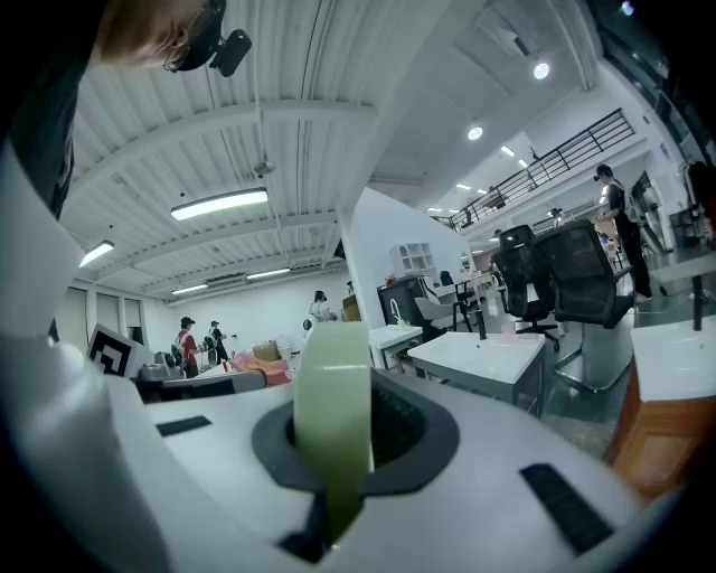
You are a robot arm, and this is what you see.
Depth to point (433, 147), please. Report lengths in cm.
505.8
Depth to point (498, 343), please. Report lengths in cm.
76.4
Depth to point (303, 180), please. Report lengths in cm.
196.8
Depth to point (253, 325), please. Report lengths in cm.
454.6
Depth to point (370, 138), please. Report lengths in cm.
134.5
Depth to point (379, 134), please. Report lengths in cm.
129.8
